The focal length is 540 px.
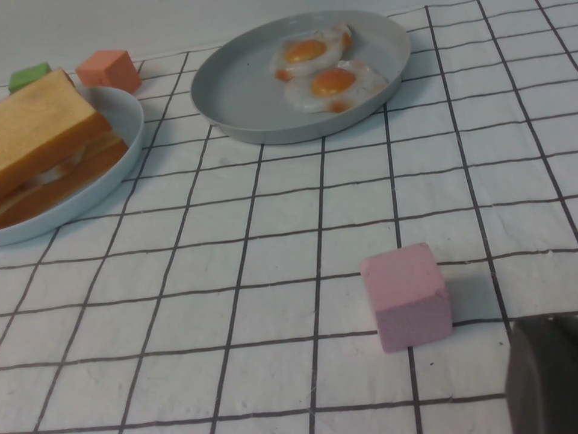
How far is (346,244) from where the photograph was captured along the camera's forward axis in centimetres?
32.7

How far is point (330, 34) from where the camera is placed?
0.491 meters

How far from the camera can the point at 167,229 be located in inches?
14.95

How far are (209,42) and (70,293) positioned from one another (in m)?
0.323

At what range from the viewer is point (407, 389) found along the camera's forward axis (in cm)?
25.1

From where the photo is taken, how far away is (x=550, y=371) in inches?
3.43

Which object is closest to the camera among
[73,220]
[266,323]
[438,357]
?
[438,357]

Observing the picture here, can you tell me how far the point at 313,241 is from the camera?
1.102 ft

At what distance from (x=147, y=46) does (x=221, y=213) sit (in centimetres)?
29.8

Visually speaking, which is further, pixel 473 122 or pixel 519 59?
pixel 519 59

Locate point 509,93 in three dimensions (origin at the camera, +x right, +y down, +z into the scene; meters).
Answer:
(0.161, -0.091, 0.393)

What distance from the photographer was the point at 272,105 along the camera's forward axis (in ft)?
1.499

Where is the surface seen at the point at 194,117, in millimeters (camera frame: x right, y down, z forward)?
(-81, -85, 480)

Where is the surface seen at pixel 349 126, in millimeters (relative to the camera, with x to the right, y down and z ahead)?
(46, -68, 413)

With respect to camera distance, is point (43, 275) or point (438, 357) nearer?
point (438, 357)

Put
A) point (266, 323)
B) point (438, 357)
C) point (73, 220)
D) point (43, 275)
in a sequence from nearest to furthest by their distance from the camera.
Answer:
point (438, 357)
point (266, 323)
point (43, 275)
point (73, 220)

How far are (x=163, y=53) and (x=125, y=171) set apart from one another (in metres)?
0.207

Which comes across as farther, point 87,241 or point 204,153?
point 204,153

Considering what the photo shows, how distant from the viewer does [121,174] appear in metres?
0.422

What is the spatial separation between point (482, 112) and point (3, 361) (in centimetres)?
34.8

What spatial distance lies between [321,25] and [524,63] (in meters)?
0.191

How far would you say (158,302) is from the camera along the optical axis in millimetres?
333

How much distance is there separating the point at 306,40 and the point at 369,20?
0.059 metres
